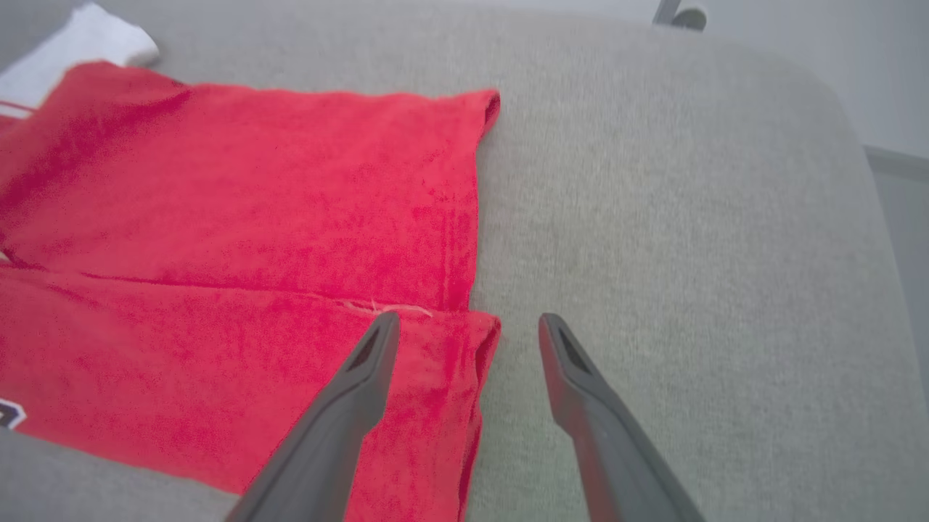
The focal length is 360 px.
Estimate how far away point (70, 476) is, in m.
0.169
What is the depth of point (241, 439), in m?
0.159
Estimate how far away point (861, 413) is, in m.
0.168
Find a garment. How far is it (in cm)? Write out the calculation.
Pixel: (230, 216)
Endpoints: (231, 491), (259, 91)
Apparent span = √((259 - 231)² + (491 - 91)²) = 401 px
Physical span ≈ 22.7 cm
Distance from the camera = focal length × physical span / apparent span = 360 × 22.7 / 401 = 20.4 cm
